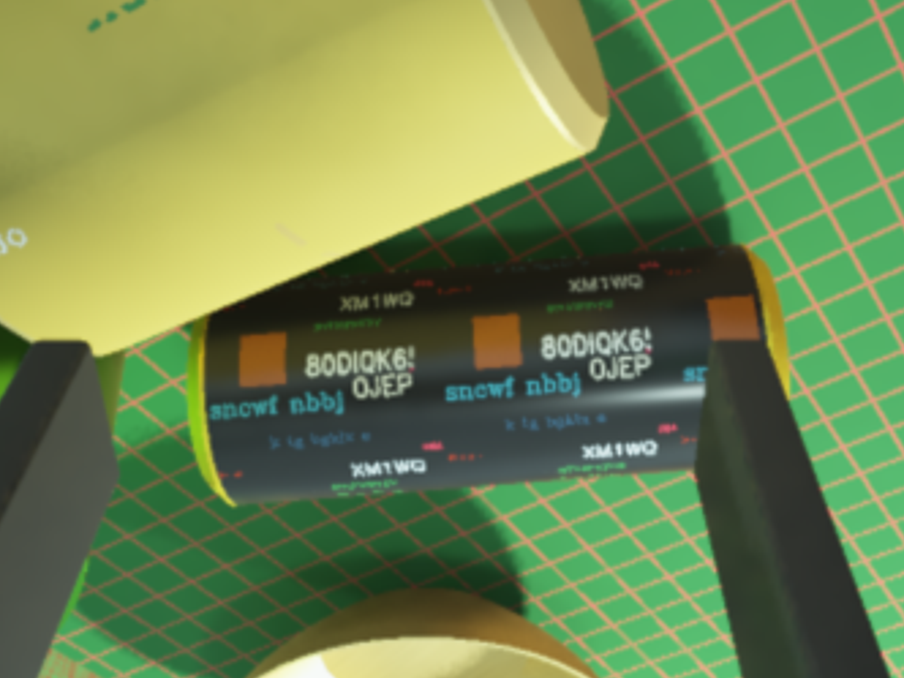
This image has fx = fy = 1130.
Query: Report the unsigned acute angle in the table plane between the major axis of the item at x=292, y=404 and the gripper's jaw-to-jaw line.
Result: 5°
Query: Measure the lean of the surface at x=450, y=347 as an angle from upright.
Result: 30°
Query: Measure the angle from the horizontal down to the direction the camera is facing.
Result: 47°
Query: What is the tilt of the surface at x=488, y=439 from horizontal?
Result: 12°
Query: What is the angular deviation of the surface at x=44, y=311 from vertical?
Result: 78°
